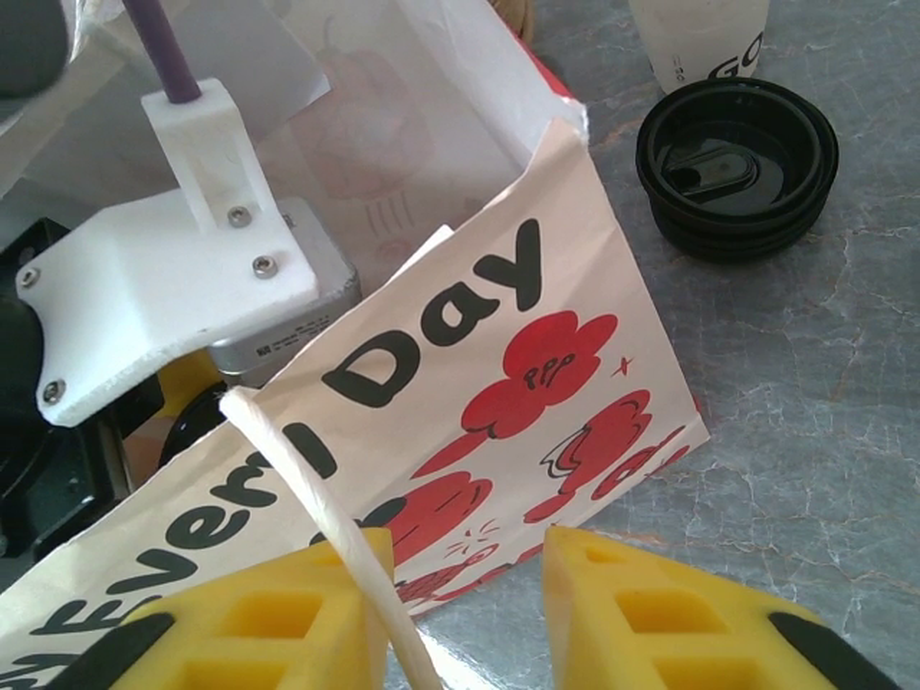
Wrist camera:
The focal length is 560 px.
**Question:** Where does the black lid located at 736,154 lie vertically with respect to the gripper's line of approach, according to the wrist camera?
**Answer:** 33 mm up

**Question:** How much more must the gripper move forward for its fingers to be level with the black lid located at 736,154?
**Answer:** 234 mm

**Question:** Left/right offset of the black lid located at 736,154 with respect to the end effector?
**Answer:** 140 mm right

